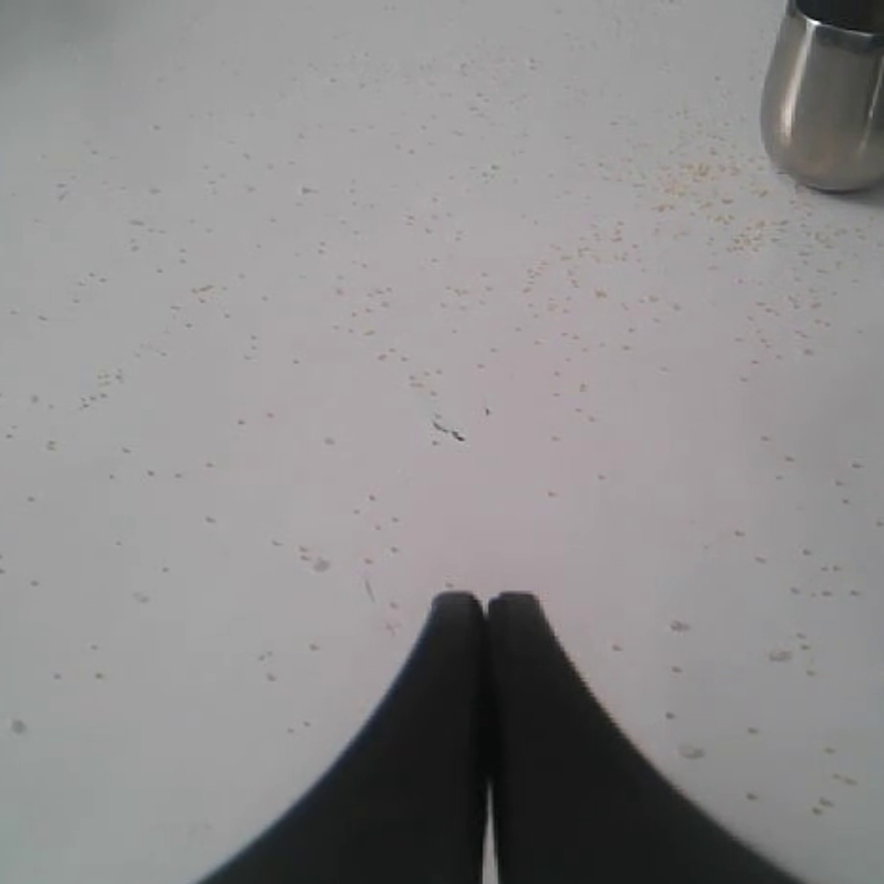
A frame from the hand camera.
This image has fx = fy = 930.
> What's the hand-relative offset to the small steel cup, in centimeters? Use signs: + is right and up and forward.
(15.6, 6.6, 30.5)
